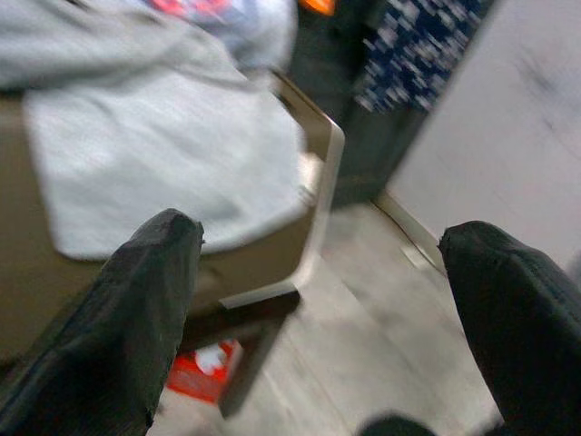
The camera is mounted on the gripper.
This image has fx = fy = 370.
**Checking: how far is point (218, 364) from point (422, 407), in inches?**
Around 22.3 in, point to point.

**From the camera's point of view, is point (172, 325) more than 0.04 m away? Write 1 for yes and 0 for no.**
1

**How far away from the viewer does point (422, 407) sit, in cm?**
The camera is 97.0 cm from point (422, 407).

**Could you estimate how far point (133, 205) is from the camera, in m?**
0.270 m or so.

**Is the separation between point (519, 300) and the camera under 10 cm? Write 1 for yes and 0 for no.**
1

